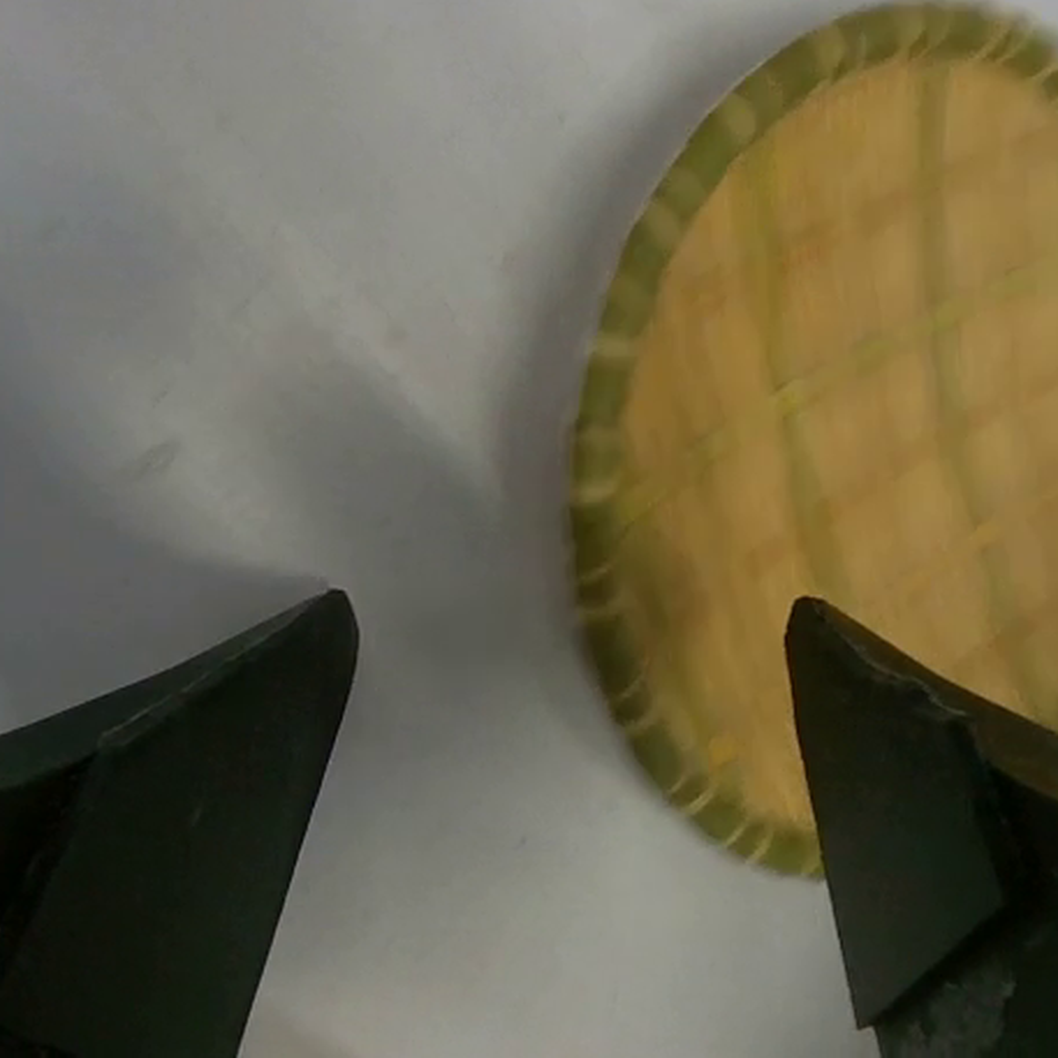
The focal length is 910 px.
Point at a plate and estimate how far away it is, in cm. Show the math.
Pixel: (899, 410)
Edges: (773, 869), (988, 9)
Size in the image = sqrt((988 - 773)**2 + (869 - 9)**2) = 886 px
Physical size ~ 17.2 cm
Distance from the camera = focal length * physical size / size in the image = 910 * 17.2 / 886 = 17.7 cm
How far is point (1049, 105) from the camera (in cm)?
18.8
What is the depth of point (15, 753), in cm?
8.2
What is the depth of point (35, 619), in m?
0.126
